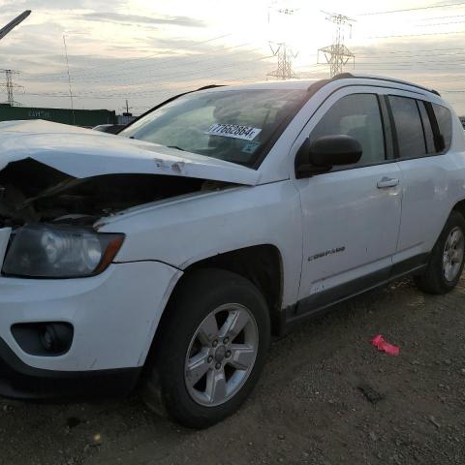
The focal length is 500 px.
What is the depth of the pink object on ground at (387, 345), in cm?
351.2
